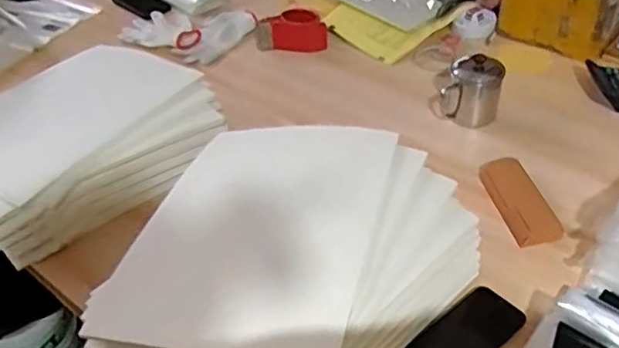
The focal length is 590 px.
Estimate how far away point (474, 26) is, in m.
1.247
